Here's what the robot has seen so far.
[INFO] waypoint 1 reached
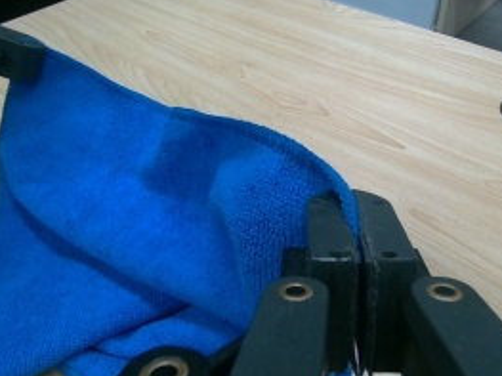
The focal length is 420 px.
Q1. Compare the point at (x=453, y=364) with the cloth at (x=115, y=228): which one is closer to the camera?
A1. the point at (x=453, y=364)

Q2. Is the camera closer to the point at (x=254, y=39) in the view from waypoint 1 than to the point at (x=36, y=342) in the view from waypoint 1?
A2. no

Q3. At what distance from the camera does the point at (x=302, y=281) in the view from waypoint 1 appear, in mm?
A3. 71mm

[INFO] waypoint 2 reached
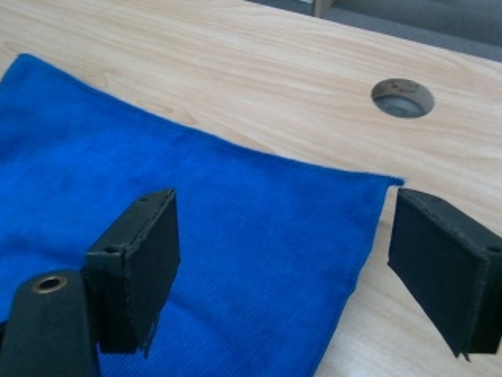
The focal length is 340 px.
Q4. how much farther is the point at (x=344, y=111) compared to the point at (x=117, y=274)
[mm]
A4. 204mm

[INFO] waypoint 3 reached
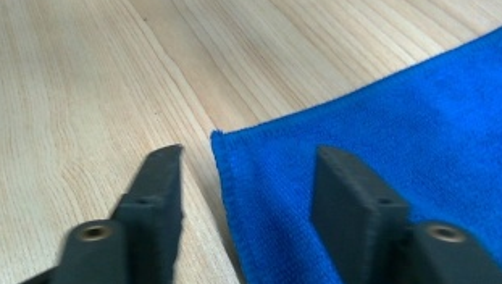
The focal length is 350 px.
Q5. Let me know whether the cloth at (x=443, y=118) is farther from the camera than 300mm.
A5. no

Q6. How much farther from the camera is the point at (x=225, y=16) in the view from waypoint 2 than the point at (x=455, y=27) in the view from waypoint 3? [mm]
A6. 175mm

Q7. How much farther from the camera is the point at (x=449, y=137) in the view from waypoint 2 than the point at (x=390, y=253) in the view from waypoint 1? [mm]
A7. 172mm

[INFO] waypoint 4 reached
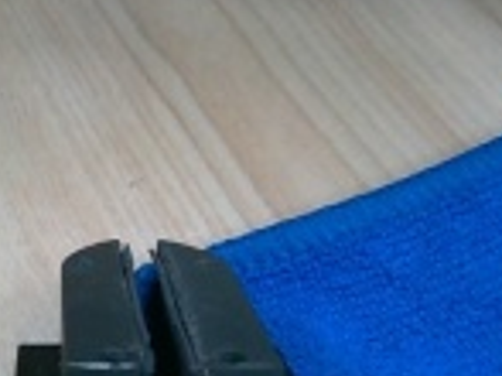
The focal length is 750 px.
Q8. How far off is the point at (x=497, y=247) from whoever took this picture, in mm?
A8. 125mm

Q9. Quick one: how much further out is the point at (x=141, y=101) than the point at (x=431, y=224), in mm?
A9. 23mm

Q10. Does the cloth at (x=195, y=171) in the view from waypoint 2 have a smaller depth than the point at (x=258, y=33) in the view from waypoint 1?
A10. yes

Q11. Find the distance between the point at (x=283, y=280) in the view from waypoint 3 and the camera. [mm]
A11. 123mm

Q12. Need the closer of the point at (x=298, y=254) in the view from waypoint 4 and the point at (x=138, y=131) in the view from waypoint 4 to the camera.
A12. the point at (x=298, y=254) in the view from waypoint 4

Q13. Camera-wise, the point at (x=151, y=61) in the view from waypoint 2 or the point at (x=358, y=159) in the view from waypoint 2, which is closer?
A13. the point at (x=358, y=159) in the view from waypoint 2

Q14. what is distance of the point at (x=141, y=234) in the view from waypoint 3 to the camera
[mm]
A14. 70mm

